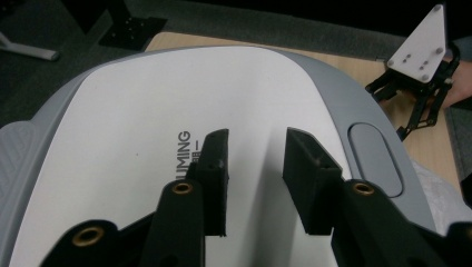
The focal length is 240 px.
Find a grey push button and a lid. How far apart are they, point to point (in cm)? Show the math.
Grey push button: at (374, 159), depth ≈ 12.1 cm
Lid: at (121, 121), depth ≈ 13.7 cm
Offset across the image ≈ 13.6 cm
Depth offset = 13.7 - 12.1 = 1.6 cm
Straight-line distance = sqrt(offset across the image^2 + depth offset^2) = sqrt(13.6^2 + 1.6^2) = 13.7 cm
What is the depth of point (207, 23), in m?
1.627
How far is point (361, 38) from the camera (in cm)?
149.6
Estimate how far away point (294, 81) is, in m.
0.148
